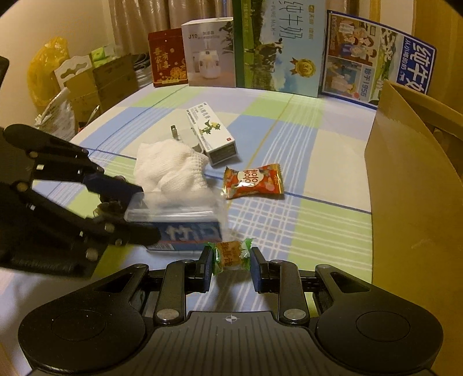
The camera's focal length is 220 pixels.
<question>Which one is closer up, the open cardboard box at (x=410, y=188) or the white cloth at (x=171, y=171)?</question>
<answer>The open cardboard box, it seems.</answer>
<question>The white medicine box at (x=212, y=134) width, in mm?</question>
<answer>Probably around 40 mm.</answer>
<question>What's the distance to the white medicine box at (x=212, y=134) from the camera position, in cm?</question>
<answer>It's roughly 27.4 cm from the lens.</answer>
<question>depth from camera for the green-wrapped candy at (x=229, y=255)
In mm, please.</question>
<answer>Maybe 141 mm.</answer>
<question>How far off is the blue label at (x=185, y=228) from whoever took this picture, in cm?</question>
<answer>About 14.3 cm.</answer>
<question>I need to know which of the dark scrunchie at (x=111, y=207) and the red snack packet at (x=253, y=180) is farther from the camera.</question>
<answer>The red snack packet is the farther one.</answer>
